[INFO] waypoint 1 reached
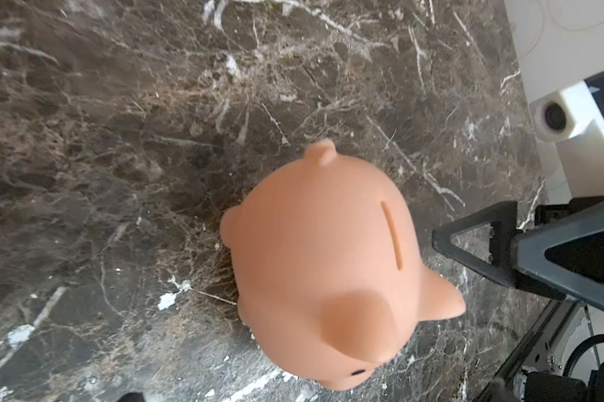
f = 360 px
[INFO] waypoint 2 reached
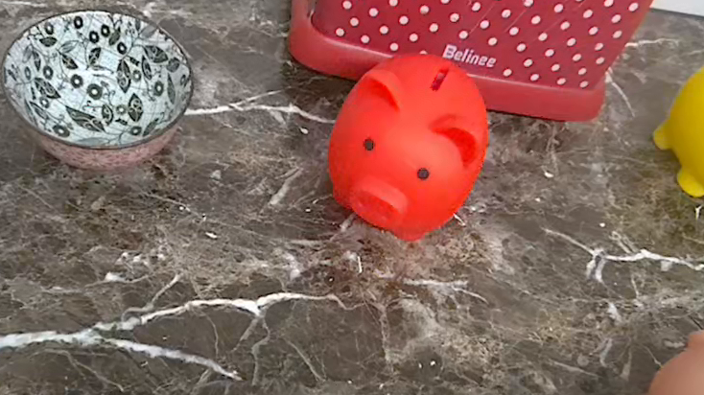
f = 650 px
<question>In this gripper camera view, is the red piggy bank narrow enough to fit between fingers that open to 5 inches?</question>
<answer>Yes</answer>
